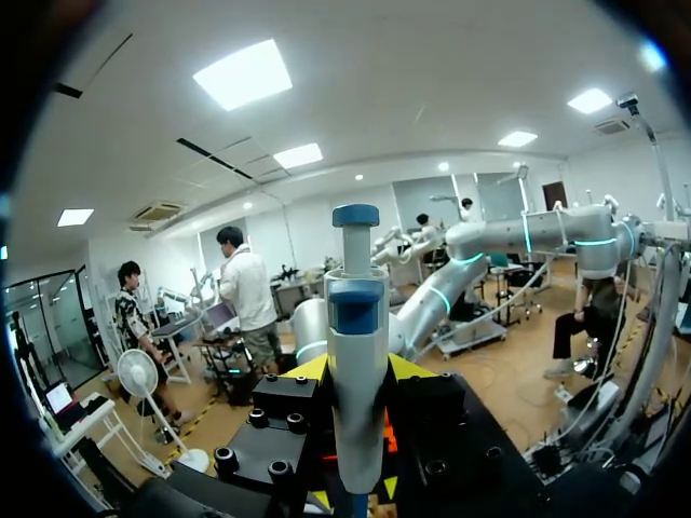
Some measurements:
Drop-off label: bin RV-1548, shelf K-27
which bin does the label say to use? The label says bin RV-1548.
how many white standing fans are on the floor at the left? Just one.
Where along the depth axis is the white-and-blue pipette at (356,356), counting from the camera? ~0.09 meters
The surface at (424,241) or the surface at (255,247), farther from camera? the surface at (255,247)
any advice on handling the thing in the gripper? Hold it upright by its white body with a light, steady grip, and avoid pressing the blue top by accident.
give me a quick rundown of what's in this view It's a bright indoor lab or workshop with a wood-look floor, white walls and ceiling light panels. A black gripper holds a white tool with a blue top in the foreground, and white robot arms with glowing cyan rings reach across behind it. Several people are standing or sitting around desks and equipment.
